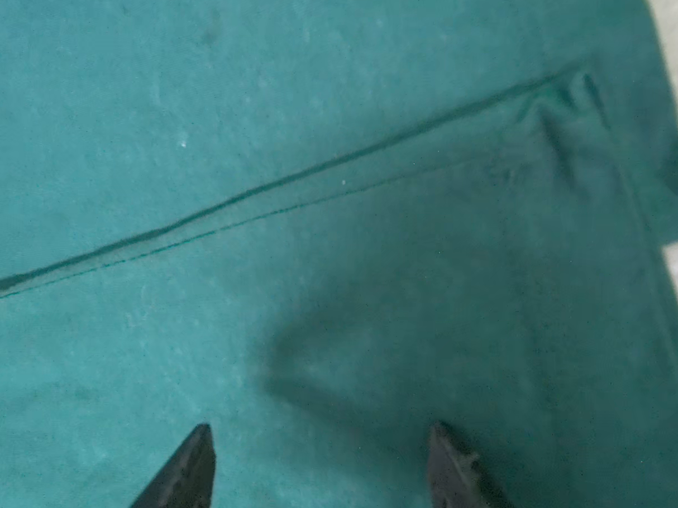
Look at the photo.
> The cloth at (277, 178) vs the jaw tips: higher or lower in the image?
higher
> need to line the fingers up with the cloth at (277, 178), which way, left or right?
left
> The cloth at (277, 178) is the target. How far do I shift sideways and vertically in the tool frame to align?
left by 12 millimetres; up by 51 millimetres
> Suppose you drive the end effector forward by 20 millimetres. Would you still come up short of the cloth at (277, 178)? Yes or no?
yes
